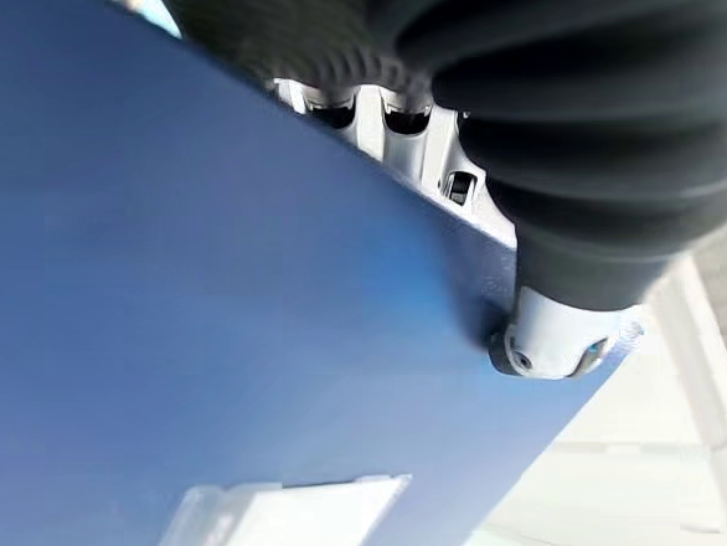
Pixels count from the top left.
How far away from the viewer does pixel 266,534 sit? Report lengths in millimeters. 104 mm
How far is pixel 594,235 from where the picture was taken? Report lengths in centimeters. 6.4 cm
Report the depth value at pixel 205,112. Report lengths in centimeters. 6.2 cm
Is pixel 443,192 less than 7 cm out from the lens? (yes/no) no
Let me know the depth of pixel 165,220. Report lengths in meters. 0.065 m
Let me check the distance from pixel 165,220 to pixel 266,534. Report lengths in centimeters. 9.0 cm
